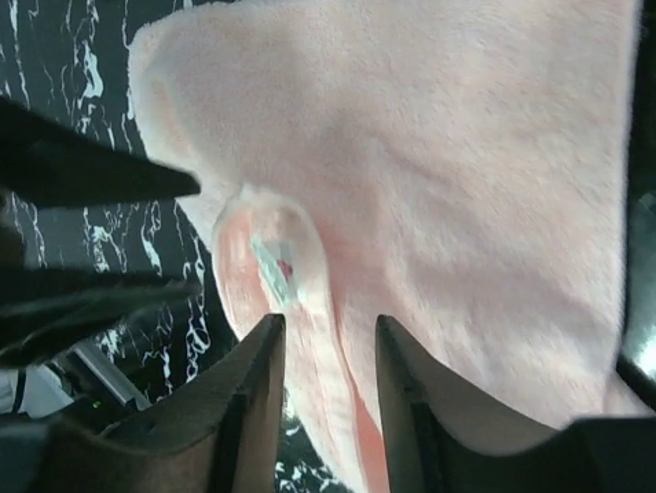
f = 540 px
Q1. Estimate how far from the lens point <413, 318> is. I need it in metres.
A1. 0.213 m

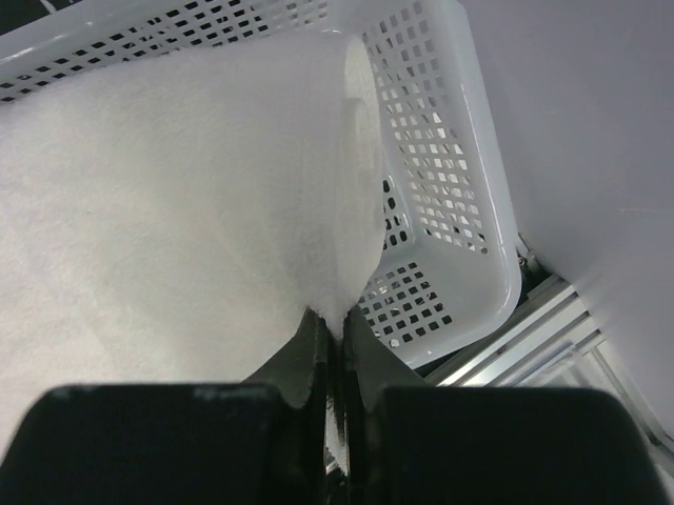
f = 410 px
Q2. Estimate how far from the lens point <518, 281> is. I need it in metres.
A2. 0.275 m

